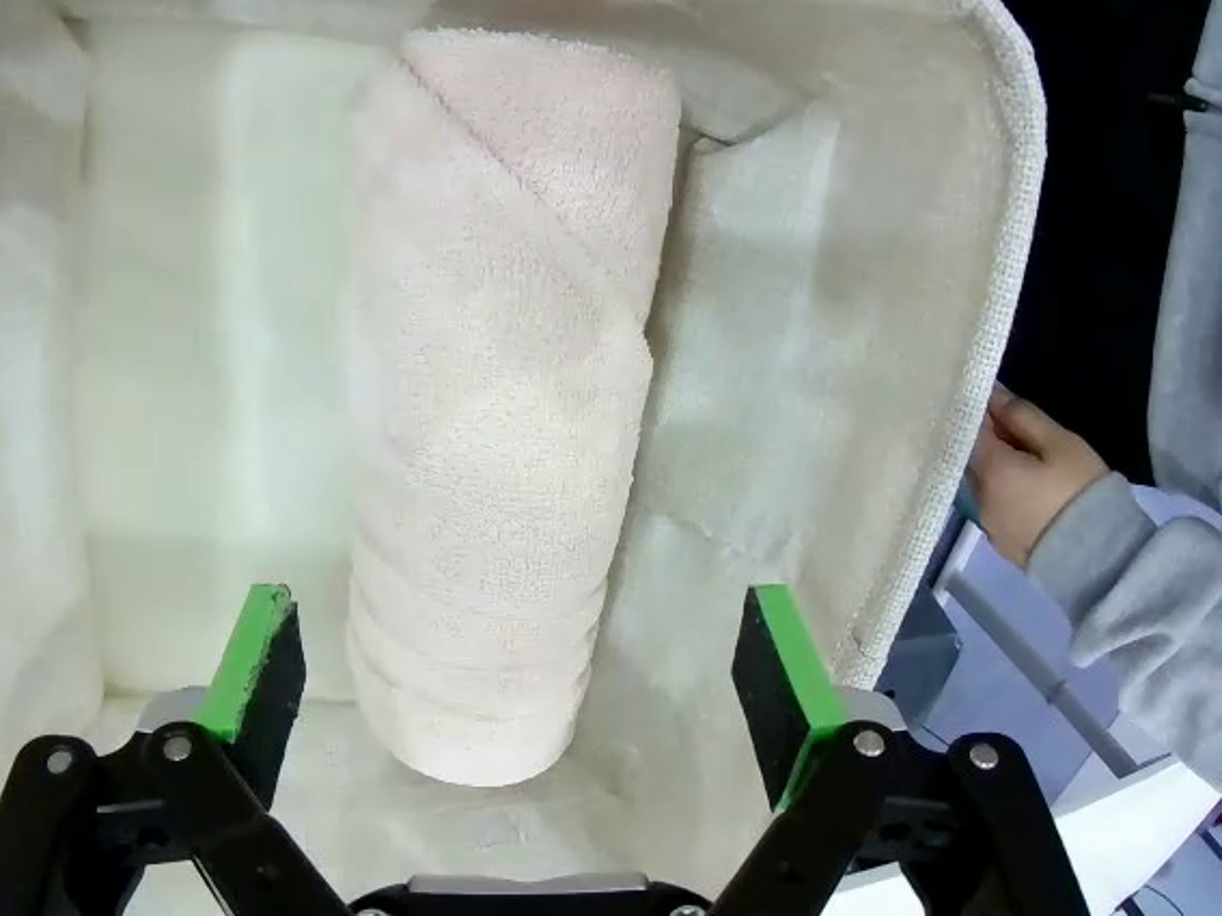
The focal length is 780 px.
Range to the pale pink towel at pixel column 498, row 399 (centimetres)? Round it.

Estimated at 17 centimetres.

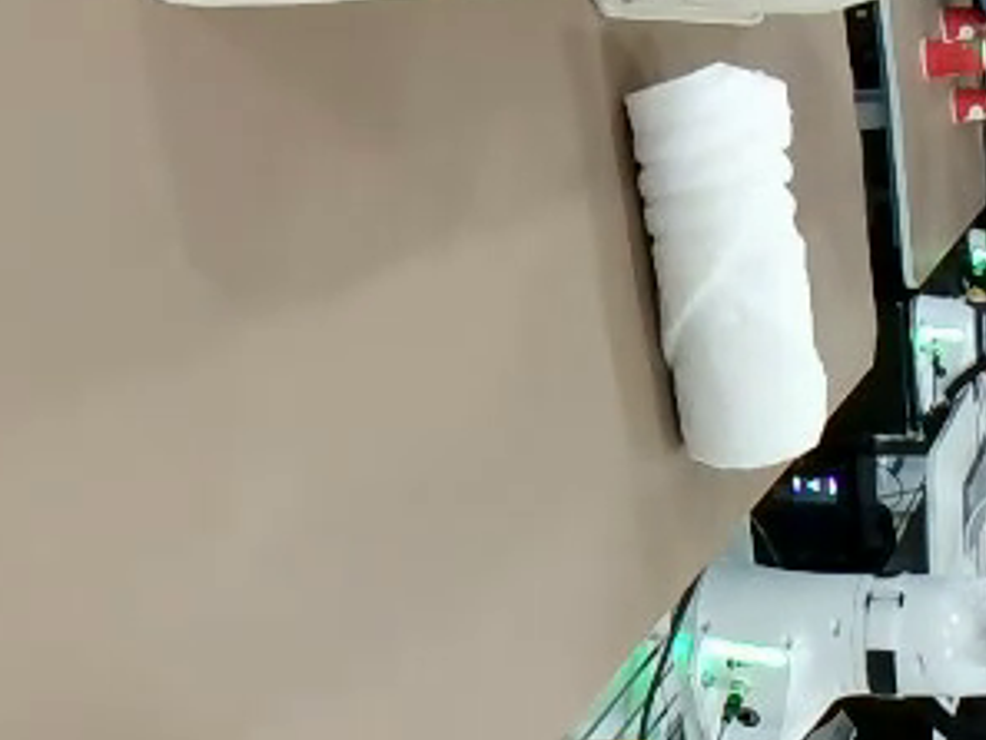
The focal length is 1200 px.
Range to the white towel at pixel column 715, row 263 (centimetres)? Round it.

Estimated at 59 centimetres.

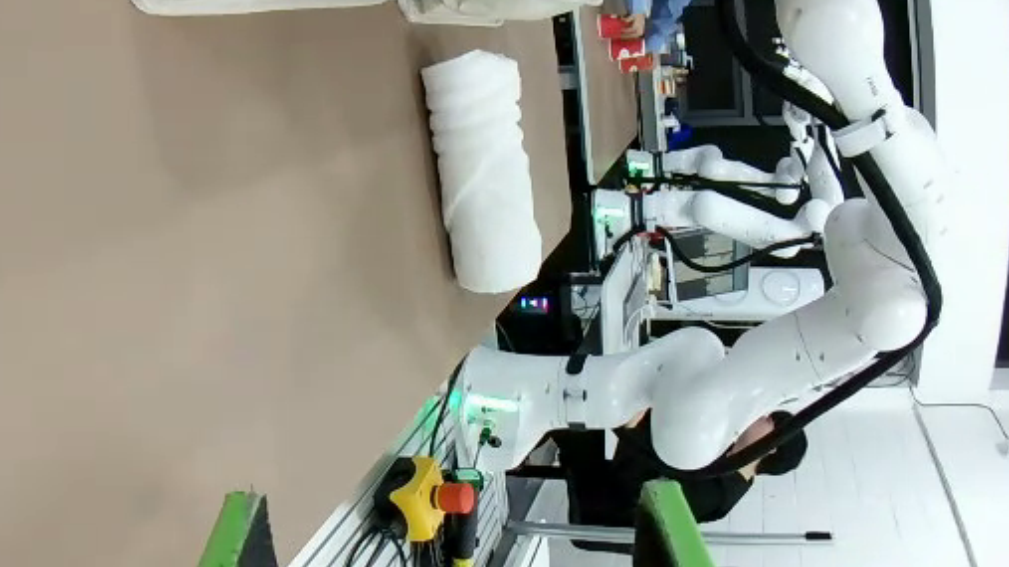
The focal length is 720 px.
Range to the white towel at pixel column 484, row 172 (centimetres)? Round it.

Estimated at 59 centimetres.

